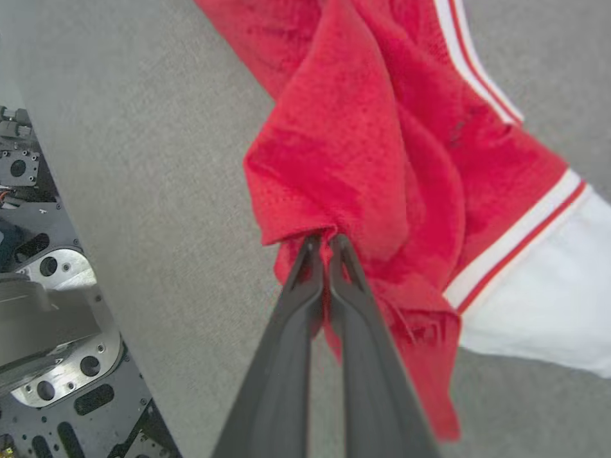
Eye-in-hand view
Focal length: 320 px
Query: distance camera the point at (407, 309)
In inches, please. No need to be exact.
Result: 5 inches
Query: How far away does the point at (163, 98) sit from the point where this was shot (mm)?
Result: 203 millimetres
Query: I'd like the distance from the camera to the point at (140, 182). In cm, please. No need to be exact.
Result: 20 centimetres
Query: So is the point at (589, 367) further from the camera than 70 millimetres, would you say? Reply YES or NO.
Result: YES
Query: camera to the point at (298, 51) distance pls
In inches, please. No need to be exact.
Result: 7 inches
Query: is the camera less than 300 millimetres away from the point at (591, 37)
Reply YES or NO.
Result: YES
